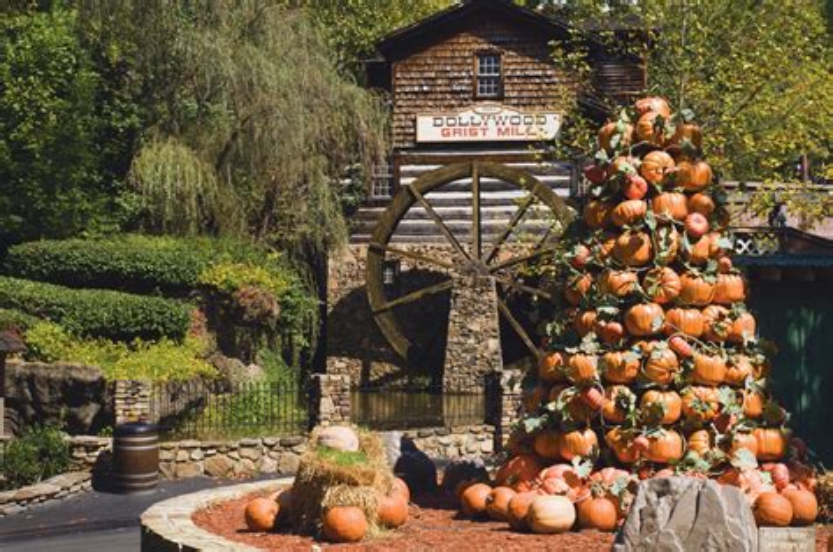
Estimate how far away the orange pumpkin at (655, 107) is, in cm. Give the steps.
Edges: (634, 106), (670, 107)
Physical span ≈ 33.4 cm
Span in pixels = √((670 - 634)² + (107 - 106)²) = 36 px
Focal length ≈ 1240 px
Depth = focal length × physical span / span in pixels = 1240 × 33.4 / 36 = 1150.4 cm
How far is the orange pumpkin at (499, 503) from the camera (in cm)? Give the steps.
Edges: (506, 486), (495, 520)
Physical span ≈ 31.0 cm
Span in pixels = √((506 - 495)² + (520 - 486)²) = 36 px
Depth = focal length × physical span / span in pixels = 1240 × 31.0 / 36 = 1067.8 cm
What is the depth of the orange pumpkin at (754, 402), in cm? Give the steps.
Edges: (753, 390), (753, 418)
Physical span ≈ 25.0 cm
Span in pixels = 418 - 390 = 28 px
Depth = focal length × physical span / span in pixels = 1240 × 25.0 / 28 = 1107.1 cm
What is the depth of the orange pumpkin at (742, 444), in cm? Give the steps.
Edges: (731, 444), (757, 444)
Physical span ≈ 22.6 cm
Span in pixels = 757 - 731 = 26 px
Depth = focal length × physical span / span in pixels = 1240 × 22.6 / 26 = 1077.8 cm
